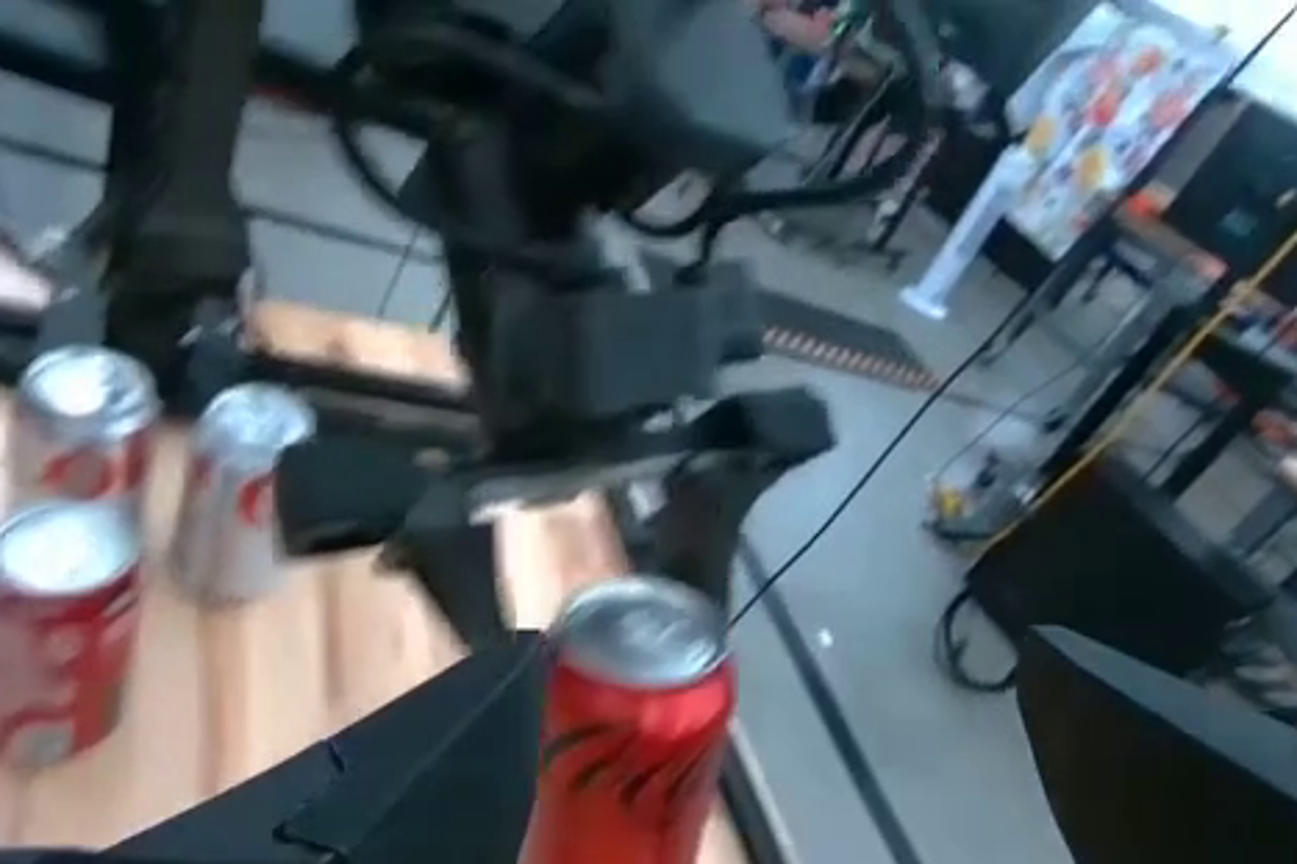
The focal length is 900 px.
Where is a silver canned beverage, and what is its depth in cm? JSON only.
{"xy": [226, 557], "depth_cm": 52.2}
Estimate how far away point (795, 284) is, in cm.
424.9
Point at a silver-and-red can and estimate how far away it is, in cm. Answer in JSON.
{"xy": [84, 401], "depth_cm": 45.7}
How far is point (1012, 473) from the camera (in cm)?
346.2
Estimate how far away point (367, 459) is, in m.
0.256
